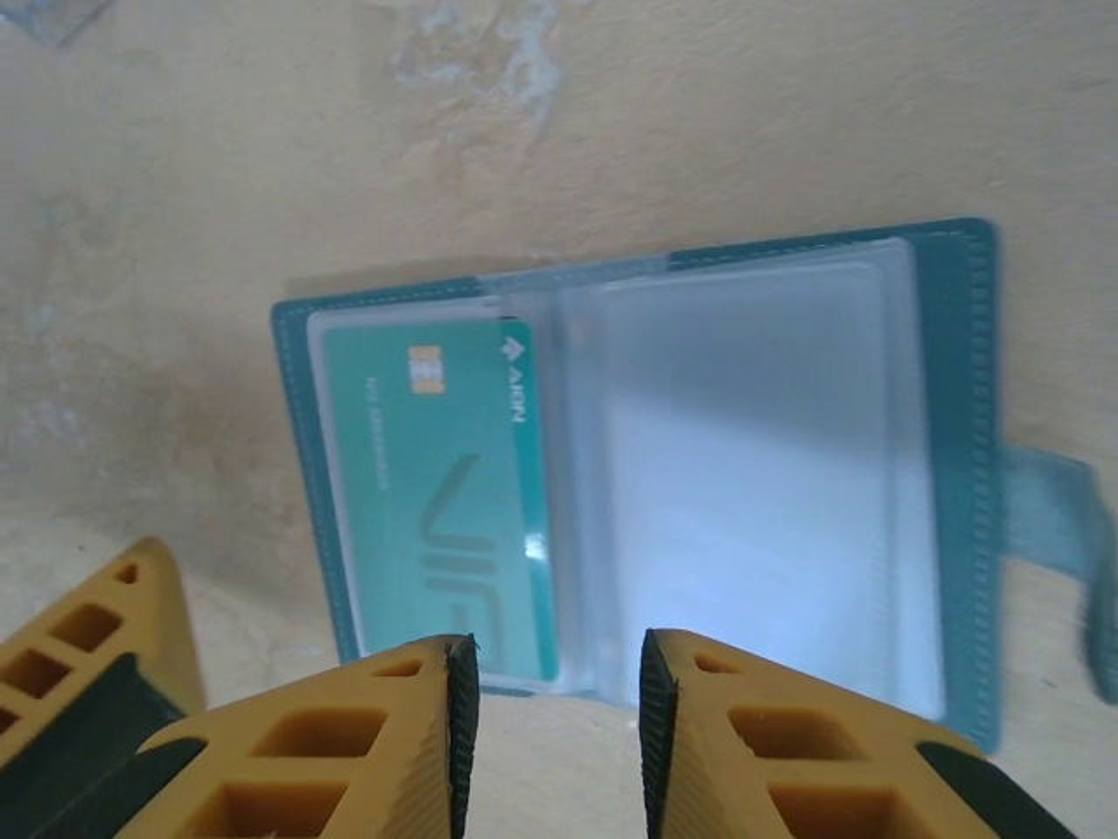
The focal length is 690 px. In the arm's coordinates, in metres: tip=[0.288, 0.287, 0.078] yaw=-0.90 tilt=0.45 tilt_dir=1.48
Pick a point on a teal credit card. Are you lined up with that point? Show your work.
Teal credit card: pixel (448, 506)
Spot straight below the gripper: (652, 531)
Gap right in the picture ≈ -0.049 m
Gap up in the picture ≈ 0.002 m
Picture right, in the arm's axes = (cos(yaw), sin(yaw)) = (cos(-0.90), sin(-0.90)) = (0.622, -0.783)
Picture up, in the arm's axes = (-sin(yaw), cos(yaw)) = (0.783, 0.622)
Move = gap right * picture right + gap up * picture up = -0.049 * (0.622, -0.783) + 0.002 * (0.783, 0.622) = (-0.029, 0.040) m
Target = tip + move = (0.288, 0.287) + (-0.029, 0.040) = (0.259, 0.327) m
Length of the move = sqrt((-0.029)^2 + 0.040^2) = 0.049 m
Lined up (within 0.02 m)? 0.049 >= 0.02, so no
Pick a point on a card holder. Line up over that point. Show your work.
Card holder: pixel (966, 436)
Spot straight below the gripper: (652, 531)
Gap right in the picture ≈ 0.059 m
Gap up in the picture ≈ 0.023 m
Picture right, in the arm's axes = (cos(yaw), sin(yaw)) = (cos(-0.90), sin(-0.90)) = (0.622, -0.783)
Picture up, in the arm's axes = (-sin(yaw), cos(yaw)) = (0.783, 0.622)
Move = gap right * picture right + gap up * picture up = 0.059 * (0.622, -0.783) + 0.023 * (0.783, 0.622) = (0.055, -0.032) m
Target = tip + move = (0.288, 0.287) + (0.055, -0.032) = (0.343, 0.255) m
Length of the move = sqrt(0.055^2 + (-0.032)^2) = 0.064 m
Lined up already (within 0.02 m)? 0.064 >= 0.02, so no
